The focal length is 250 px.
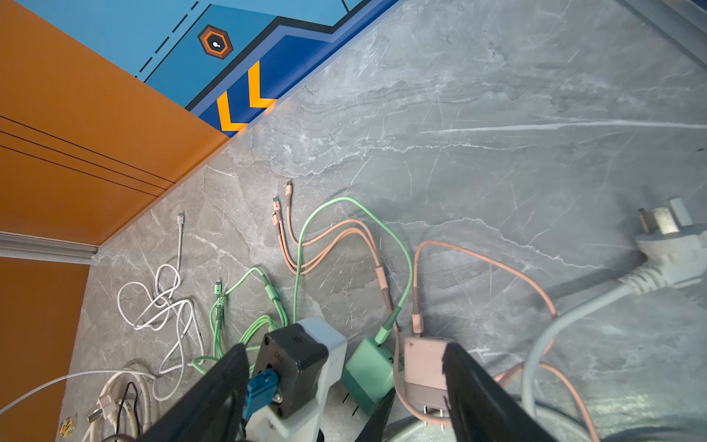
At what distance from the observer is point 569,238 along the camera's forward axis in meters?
0.20

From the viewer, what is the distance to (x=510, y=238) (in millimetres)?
216

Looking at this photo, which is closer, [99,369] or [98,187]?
[99,369]

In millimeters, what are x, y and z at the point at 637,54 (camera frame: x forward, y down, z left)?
(206, -123, -243)

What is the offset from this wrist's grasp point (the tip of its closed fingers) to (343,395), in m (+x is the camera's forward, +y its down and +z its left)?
(0.159, 0.123, 0.001)

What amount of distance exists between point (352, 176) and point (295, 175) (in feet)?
0.33

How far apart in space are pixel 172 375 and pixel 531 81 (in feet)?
1.97

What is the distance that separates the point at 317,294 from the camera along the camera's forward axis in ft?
0.98

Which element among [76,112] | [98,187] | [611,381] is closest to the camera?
[611,381]

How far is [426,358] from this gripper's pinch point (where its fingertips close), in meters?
0.14

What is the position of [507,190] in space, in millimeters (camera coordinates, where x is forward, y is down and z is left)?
(227, -20, -150)

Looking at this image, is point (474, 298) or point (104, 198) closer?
point (474, 298)

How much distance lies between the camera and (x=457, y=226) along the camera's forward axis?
0.789 feet

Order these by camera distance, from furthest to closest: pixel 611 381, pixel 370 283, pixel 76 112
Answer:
pixel 76 112, pixel 370 283, pixel 611 381

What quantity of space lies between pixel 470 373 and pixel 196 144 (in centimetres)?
60.3

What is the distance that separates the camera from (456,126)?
0.27m

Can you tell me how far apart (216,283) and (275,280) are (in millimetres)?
119

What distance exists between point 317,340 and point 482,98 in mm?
270

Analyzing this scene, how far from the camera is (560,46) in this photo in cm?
23.6

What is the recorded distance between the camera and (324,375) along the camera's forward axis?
153 mm

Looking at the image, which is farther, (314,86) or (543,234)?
(314,86)

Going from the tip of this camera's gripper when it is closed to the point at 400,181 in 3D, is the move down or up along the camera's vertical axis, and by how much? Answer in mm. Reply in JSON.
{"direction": "up", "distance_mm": 85}

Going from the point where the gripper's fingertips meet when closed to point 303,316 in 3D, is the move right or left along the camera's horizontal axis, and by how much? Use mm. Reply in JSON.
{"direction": "left", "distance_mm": 49}

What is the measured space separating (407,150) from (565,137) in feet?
0.46

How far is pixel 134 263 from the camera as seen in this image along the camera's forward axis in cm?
56.2

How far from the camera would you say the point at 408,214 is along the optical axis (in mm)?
268

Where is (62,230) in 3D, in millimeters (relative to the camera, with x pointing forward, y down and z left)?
(652, 43, 744)
